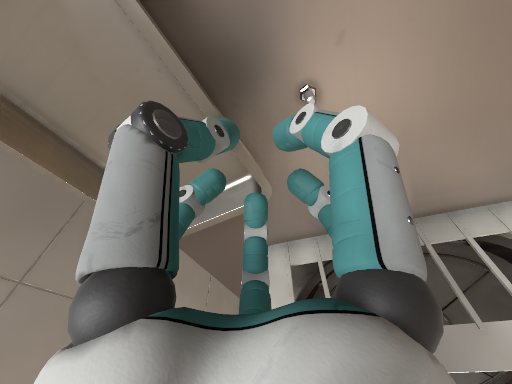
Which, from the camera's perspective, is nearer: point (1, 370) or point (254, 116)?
point (254, 116)

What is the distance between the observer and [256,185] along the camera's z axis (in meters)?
0.231

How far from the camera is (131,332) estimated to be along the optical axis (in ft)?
0.113

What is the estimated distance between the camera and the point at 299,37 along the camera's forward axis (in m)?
0.159

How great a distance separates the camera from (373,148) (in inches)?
2.31

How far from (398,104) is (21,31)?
11.83 inches

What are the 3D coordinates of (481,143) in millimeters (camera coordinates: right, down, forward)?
(229, -49, 220)

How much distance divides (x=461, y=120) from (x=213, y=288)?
66.4cm

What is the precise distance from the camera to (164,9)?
5.84 inches

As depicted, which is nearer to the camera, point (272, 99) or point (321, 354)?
point (321, 354)

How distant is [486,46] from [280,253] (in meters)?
0.300

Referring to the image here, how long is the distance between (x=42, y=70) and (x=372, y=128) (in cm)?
24.6

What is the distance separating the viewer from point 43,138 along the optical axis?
0.655 feet

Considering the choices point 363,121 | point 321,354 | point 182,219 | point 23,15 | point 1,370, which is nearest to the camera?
point 321,354

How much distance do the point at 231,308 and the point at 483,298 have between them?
59.0 centimetres

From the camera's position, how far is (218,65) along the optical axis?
0.564 ft

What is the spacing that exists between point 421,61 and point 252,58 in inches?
5.21

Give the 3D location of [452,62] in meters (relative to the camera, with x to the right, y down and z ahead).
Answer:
(0.154, -0.102, 0.170)

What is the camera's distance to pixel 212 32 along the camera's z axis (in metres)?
0.157

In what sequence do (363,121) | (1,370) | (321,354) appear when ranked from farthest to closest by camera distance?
(1,370), (363,121), (321,354)

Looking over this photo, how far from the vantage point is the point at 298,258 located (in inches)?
12.54

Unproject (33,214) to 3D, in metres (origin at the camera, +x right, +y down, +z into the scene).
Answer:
(-0.397, 0.040, 0.386)

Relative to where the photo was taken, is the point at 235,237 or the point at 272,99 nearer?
the point at 272,99
